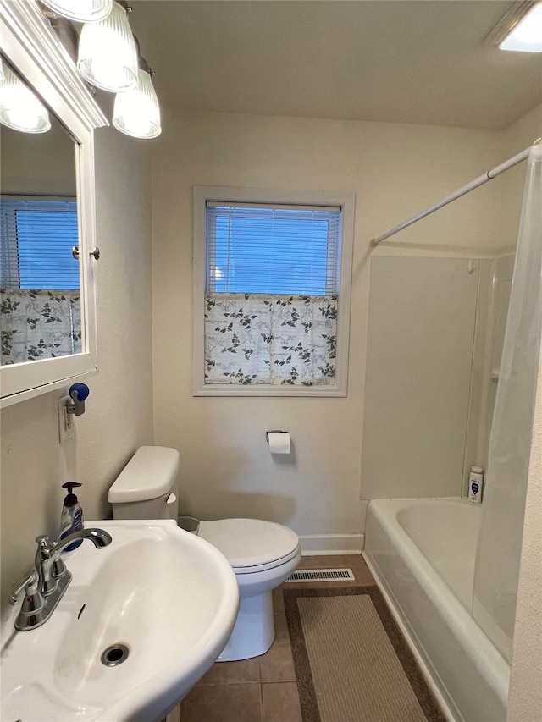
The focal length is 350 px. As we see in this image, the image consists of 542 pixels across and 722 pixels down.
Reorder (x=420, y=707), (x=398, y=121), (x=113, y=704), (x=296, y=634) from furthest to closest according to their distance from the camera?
(x=398, y=121), (x=296, y=634), (x=420, y=707), (x=113, y=704)

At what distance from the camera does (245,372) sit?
2004 millimetres

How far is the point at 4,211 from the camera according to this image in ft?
2.02

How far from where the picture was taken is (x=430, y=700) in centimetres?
128

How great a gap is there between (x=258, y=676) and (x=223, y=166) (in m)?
2.32

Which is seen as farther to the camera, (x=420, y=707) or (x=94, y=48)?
(x=420, y=707)

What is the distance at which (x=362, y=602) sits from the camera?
173cm

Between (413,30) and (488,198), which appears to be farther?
(488,198)

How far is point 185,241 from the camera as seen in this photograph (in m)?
1.88

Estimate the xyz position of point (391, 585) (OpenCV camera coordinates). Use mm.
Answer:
(589, 1096, 1716)

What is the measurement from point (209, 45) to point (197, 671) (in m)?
1.93

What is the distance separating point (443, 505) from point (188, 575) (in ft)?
5.64

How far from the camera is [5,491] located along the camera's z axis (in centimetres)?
68

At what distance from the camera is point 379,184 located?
1.93m

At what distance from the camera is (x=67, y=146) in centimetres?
80

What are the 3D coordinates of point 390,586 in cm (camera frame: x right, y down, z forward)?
(59, 111, 172)

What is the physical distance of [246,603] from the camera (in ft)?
4.74

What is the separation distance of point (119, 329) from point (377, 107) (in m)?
1.65

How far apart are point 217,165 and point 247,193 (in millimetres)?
213

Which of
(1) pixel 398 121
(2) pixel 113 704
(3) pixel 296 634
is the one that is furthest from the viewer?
(1) pixel 398 121

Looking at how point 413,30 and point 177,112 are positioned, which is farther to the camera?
point 177,112

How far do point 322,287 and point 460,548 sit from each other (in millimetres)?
1615

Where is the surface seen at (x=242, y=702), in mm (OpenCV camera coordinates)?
(-102, 1232, 1266)
